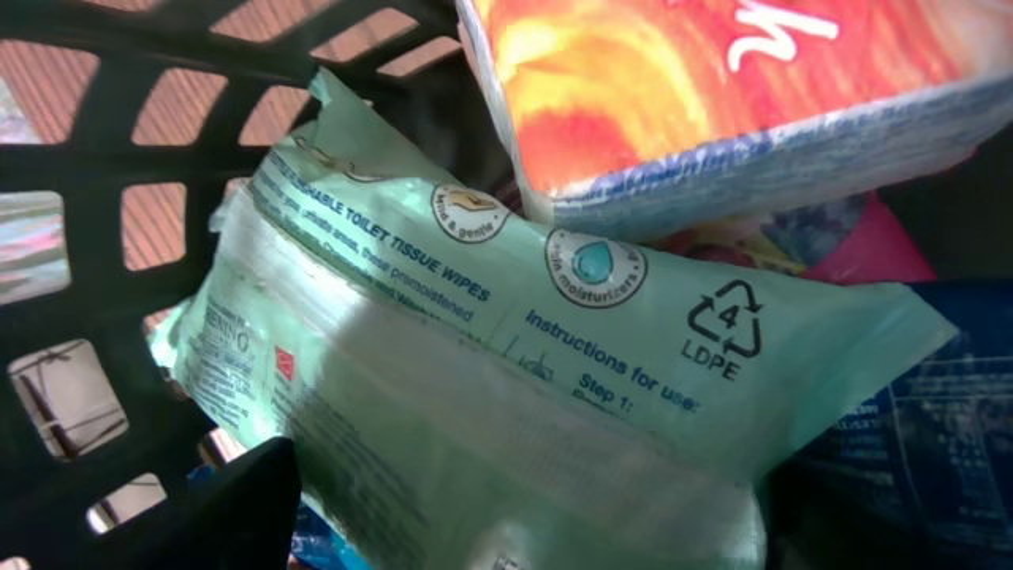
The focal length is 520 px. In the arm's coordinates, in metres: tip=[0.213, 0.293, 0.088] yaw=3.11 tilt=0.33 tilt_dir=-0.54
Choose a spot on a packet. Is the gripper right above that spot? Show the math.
Packet: pixel (694, 111)
Where the gripper would land: (506, 468)
Offset right in the image ≈ 0.026 m
Offset up in the image ≈ 0.063 m
Image right, in the arm's axes = (cos(yaw), sin(yaw)) = (cos(3.11), sin(3.11)) = (-1.000, 0.032)
Image up, in the arm's axes = (-sin(yaw), cos(yaw)) = (-0.032, -1.000)
Move = offset right × image right + offset up × image up = 0.026 × (-1.000, 0.032) + 0.063 × (-0.032, -1.000) = (-0.028, -0.062) m
Goal = tip + move = (0.213, 0.293) + (-0.028, -0.062) = (0.185, 0.231) m
Length of the move = √((-0.028)² + (-0.062)²) = 0.068 m
Lined up (within 0.02 m)? 0.068 ≥ 0.02, so no
